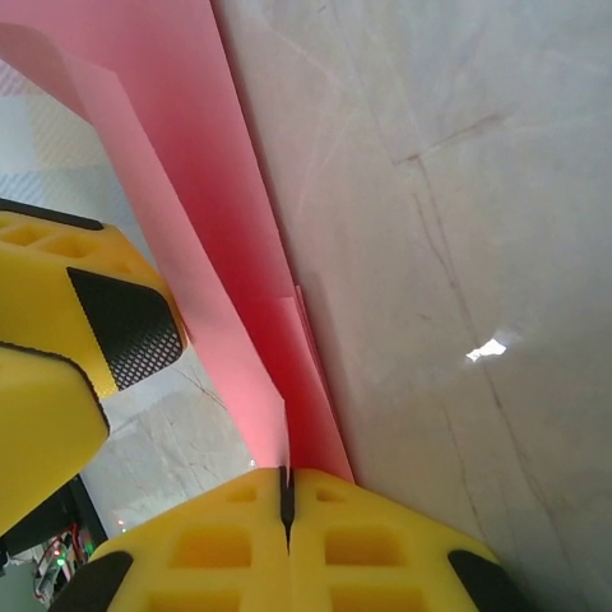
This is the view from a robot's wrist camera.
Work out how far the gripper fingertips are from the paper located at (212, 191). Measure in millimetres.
58
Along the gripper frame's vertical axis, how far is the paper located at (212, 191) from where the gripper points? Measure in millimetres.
51 up
